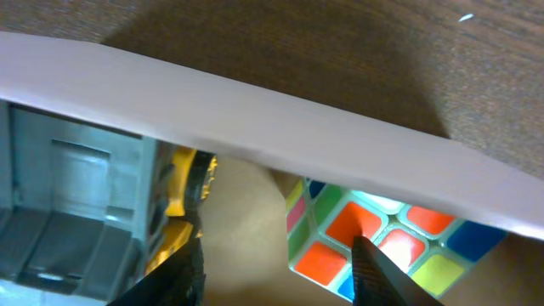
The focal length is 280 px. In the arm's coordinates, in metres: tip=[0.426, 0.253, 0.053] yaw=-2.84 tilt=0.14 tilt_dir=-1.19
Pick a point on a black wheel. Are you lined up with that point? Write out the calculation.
Black wheel: at (201, 178)
Spot straight below the gripper: (271, 183)
Offset right in the image ≈ -0.030 m
Offset up in the image ≈ 0.015 m
Image right, in the arm's axes = (cos(yaw), sin(yaw)) = (cos(-2.84), sin(-2.84)) = (-0.955, -0.297)
Image up, in the arm's axes = (-sin(yaw), cos(yaw)) = (0.297, -0.955)
Move = offset right * image right + offset up * image up = -0.030 * (-0.955, -0.297) + 0.015 * (0.297, -0.955) = (0.033, -0.005) m
New position = tip + move = (0.426, 0.253) + (0.033, -0.005) = (0.459, 0.248) m
Distance to move = sqrt(0.033^2 + (-0.005)^2) = 0.033 m
Lined up (within 0.02 m)? 0.033 >= 0.02, so no
